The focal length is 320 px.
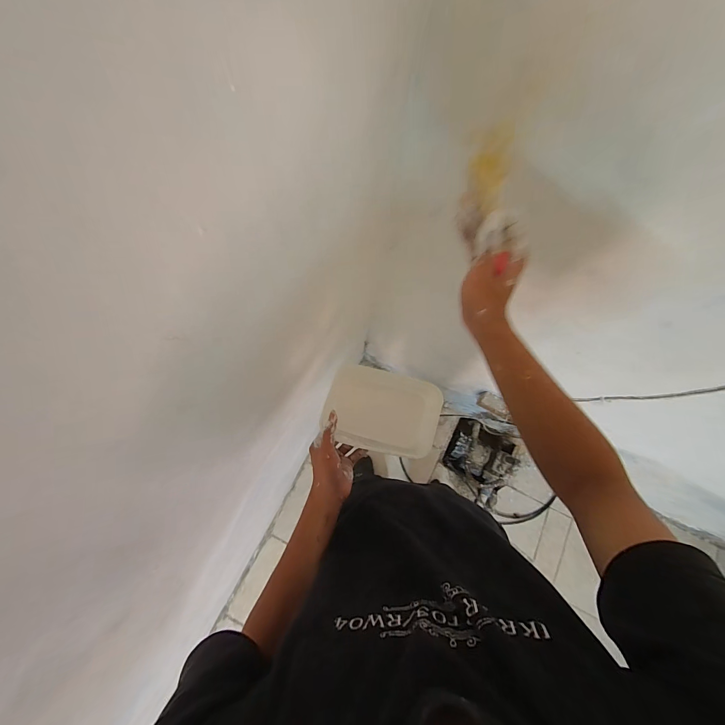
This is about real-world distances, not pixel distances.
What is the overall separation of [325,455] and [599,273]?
0.478 m

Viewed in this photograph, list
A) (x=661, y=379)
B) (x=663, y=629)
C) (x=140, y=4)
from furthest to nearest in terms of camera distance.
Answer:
(x=661, y=379)
(x=663, y=629)
(x=140, y=4)

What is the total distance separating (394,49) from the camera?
0.349 metres

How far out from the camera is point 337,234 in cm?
47.4

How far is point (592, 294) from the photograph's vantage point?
0.509 metres

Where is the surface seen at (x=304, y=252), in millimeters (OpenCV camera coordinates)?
(-82, -155, 449)

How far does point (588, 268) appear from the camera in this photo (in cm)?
47.2

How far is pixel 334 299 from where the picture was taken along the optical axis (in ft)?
1.755

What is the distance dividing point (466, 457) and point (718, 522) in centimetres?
77.2

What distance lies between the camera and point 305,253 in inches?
17.74

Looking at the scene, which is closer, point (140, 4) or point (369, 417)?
point (140, 4)

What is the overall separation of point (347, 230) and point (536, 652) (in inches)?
28.11

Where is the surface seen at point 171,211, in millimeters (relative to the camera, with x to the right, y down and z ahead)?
(-177, -139, 296)

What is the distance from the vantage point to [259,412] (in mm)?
469

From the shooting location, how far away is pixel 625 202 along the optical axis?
15.28 inches

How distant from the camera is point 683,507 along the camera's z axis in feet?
3.526

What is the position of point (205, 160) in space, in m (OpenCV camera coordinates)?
(-0.156, -0.201, 0.318)

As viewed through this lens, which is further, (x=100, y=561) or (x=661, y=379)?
(x=661, y=379)

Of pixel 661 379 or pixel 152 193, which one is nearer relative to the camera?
pixel 152 193

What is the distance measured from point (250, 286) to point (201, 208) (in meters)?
0.099

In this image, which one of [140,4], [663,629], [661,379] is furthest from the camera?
[661,379]

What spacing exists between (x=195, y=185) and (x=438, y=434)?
1.197m

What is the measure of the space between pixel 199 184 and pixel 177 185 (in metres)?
0.024
